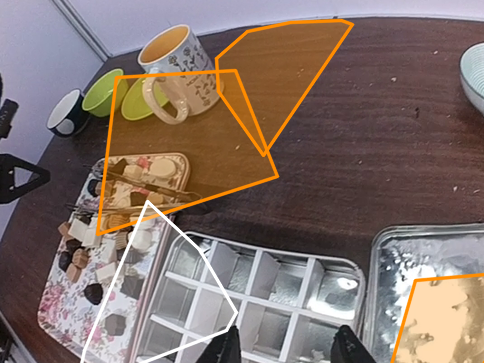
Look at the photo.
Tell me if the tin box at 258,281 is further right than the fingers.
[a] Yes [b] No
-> b
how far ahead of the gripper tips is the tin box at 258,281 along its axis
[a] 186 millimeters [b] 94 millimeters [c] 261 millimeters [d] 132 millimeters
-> d
